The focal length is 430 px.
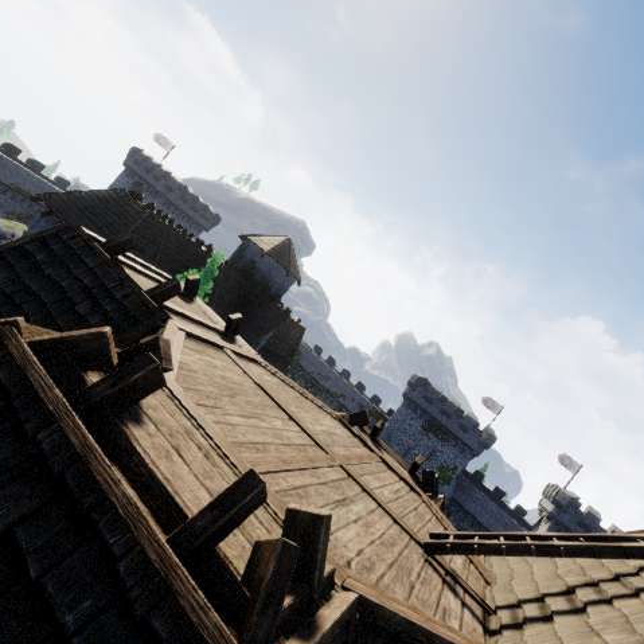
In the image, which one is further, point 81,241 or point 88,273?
point 81,241

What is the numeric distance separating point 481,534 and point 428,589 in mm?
1710

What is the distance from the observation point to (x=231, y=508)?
2.62 metres

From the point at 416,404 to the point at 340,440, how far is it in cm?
4533

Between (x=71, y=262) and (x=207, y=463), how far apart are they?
524 cm

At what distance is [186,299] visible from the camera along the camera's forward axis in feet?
31.7

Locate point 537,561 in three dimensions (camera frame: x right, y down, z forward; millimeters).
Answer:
(3552, 3935, 6934)

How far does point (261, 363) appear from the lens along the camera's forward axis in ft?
29.5

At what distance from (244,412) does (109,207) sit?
23274mm

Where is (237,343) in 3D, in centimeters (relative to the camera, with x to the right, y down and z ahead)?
(-174, 44, 918)

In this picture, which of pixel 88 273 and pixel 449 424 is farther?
pixel 449 424

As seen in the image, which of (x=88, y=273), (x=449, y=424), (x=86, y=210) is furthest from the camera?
(x=449, y=424)

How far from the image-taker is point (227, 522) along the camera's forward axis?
2646mm

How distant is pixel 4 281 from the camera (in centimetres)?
697

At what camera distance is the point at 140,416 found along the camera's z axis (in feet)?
11.7

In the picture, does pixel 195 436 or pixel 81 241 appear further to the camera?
pixel 81 241

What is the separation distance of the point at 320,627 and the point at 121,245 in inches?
281

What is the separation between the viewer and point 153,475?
2.79 metres

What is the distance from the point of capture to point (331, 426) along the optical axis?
8.61 meters

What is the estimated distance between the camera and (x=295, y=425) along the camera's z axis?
6767mm

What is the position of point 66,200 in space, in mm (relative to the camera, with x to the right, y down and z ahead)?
(-14096, -6758, 24920)

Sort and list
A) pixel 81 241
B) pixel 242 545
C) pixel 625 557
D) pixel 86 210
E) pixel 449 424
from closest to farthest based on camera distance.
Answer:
pixel 242 545, pixel 625 557, pixel 81 241, pixel 86 210, pixel 449 424

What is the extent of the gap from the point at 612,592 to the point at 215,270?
75.1 ft
